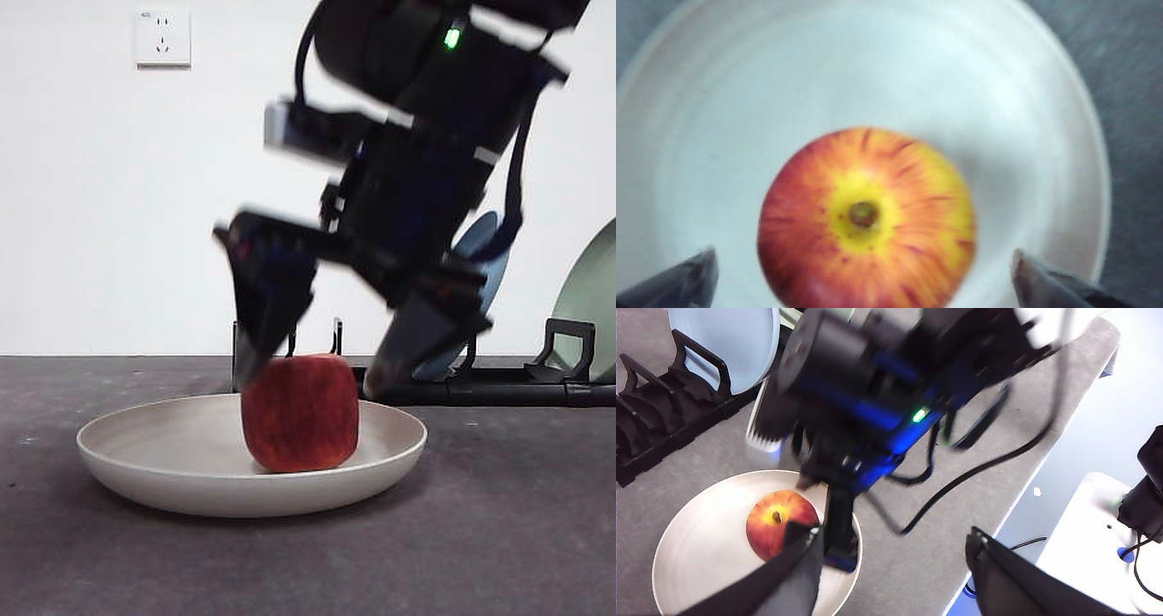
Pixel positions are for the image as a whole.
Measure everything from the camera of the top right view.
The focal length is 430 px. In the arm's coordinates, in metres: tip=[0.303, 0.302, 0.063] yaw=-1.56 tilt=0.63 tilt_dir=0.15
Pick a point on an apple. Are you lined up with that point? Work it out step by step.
Apple: pixel (864, 231)
Spot straight below the gripper: (867, 261)
Gap right in the picture ≈ 0.001 m
Gap up in the picture ≈ 0.007 m
Picture right, in the arm's axes = (cos(yaw), sin(yaw)) = (cos(-1.56), sin(-1.56)) = (0.011, -1.000)
Picture up, in the arm's axes = (-sin(yaw), cos(yaw)) = (1.000, 0.011)
Move = gap right · picture right + gap up · picture up = 0.001 · (0.011, -1.000) + 0.007 · (1.000, 0.011) = (0.007, -0.001) m
Goal = tip + move = (0.303, 0.302) + (0.007, -0.001) = (0.310, 0.301) m
Distance to move = √(0.007² + (-0.001)²) = 0.007 m
Lined up (within 0.02 m)? 0.007 < 0.02, so yes
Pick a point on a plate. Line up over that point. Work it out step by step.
Plate: pixel (842, 47)
Spot straight below the gripper: (867, 261)
Gap right in the picture ≈ -0.017 m
Gap up in the picture ≈ 0.102 m
Picture right, in the arm's axes = (cos(yaw), sin(yaw)) = (cos(-1.56), sin(-1.56)) = (0.011, -1.000)
Picture up, in the arm's axes = (-sin(yaw), cos(yaw)) = (1.000, 0.011)
Move = gap right · picture right + gap up · picture up = -0.017 · (0.011, -1.000) + 0.102 · (1.000, 0.011) = (0.102, 0.018) m
Goal = tip + move = (0.303, 0.302) + (0.102, 0.018) = (0.405, 0.320) m
Distance to move = √(0.102² + 0.018²) = 0.104 m
Already lined up (within 0.02 m)? 0.104 ≥ 0.02, so no
